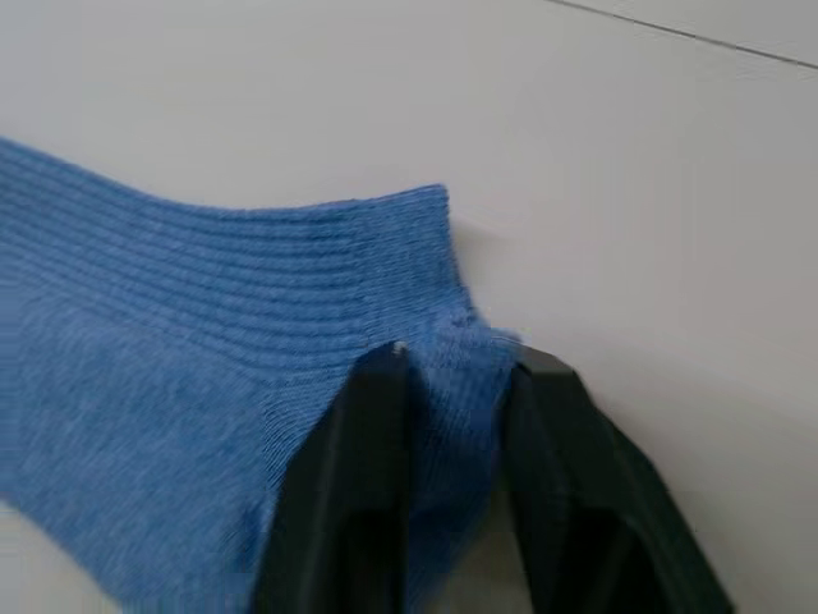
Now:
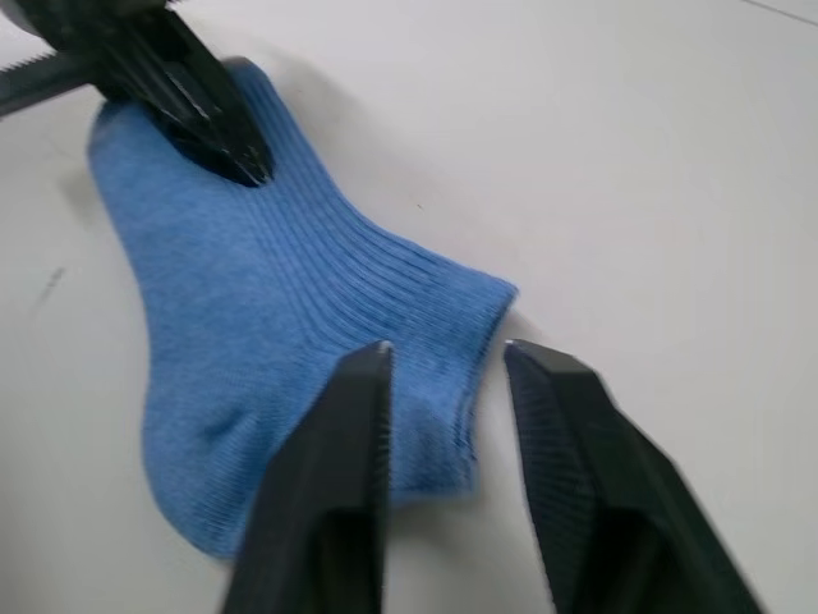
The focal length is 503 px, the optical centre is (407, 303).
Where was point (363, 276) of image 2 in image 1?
moved
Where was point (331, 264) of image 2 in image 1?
moved
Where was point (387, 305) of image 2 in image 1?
moved
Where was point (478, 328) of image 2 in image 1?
moved
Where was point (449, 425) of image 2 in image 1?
moved
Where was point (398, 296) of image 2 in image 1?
moved
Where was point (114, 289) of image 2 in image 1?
out of view
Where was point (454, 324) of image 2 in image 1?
moved
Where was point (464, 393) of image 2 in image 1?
moved
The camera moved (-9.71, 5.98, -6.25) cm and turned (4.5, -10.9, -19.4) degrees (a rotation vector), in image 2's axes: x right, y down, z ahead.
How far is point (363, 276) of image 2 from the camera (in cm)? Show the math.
In image 1: it moved, so can't triangulate
Depth by eye ≈ 15.3 cm
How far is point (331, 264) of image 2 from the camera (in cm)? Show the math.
In image 1: it moved, so can't triangulate
Depth by eye ≈ 15.8 cm
